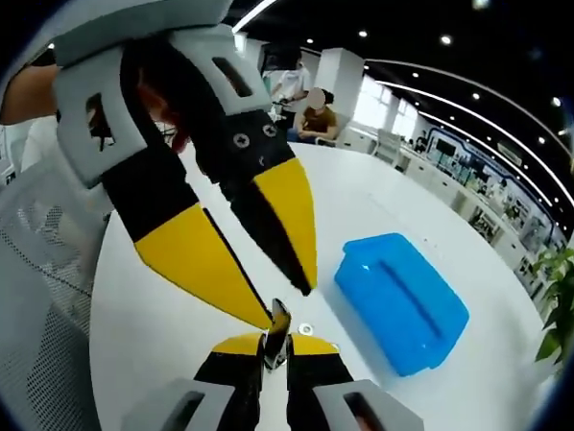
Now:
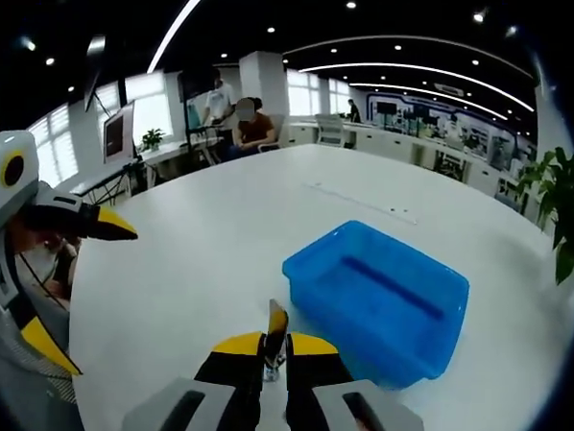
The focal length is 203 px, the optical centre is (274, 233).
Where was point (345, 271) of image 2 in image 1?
[379, 271]
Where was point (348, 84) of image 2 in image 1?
[417, 112]
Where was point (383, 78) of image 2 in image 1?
[452, 118]
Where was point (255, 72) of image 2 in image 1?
[335, 67]
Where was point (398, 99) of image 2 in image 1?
[459, 143]
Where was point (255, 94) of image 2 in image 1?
[329, 88]
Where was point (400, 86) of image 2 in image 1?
[465, 133]
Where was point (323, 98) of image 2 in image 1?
[390, 115]
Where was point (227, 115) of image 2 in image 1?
[297, 98]
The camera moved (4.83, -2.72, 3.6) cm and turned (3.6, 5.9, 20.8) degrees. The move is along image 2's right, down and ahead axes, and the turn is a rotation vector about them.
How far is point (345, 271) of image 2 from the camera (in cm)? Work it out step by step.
In image 1: (379, 271)
Lens distortion: too large to triangulate
Depth ~ 23.7 cm
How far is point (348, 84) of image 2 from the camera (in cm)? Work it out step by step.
In image 1: (417, 112)
Lens distortion: too large to triangulate
Depth ~ 450.0 cm
